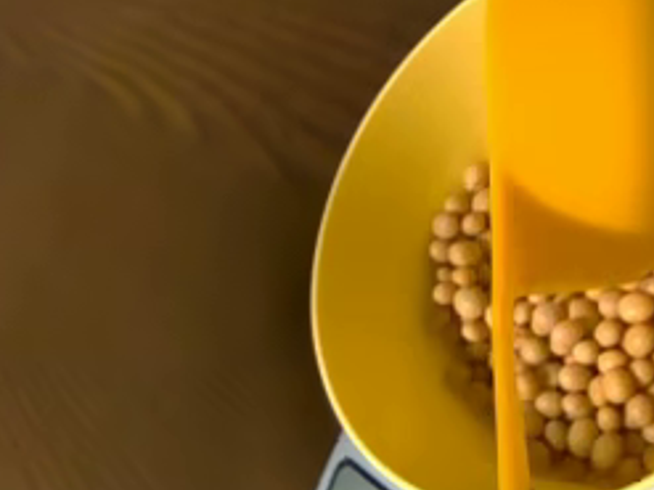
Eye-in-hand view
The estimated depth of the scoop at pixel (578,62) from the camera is 121mm.
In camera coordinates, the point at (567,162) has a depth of 121mm.
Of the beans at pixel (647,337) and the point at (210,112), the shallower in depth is the beans at pixel (647,337).
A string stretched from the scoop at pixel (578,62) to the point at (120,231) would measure 358mm.
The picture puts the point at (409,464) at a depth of 165mm.
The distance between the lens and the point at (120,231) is 452mm.
